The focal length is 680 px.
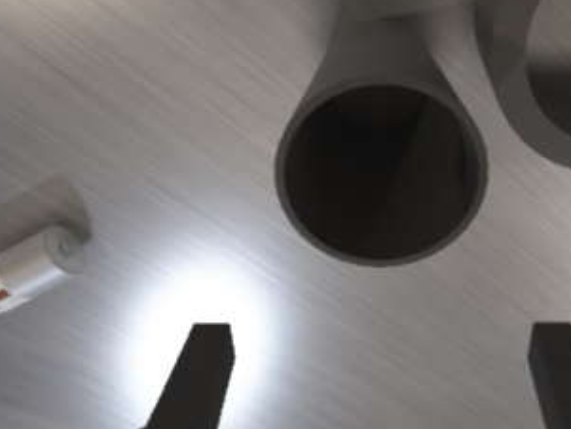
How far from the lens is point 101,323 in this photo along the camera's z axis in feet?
1.258

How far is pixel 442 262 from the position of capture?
340mm

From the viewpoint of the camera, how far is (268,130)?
1.030 ft

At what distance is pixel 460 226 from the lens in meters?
0.223

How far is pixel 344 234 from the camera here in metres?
0.242

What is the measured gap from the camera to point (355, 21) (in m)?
0.285

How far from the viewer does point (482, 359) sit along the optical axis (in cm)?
37.2

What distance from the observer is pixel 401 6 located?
0.919ft
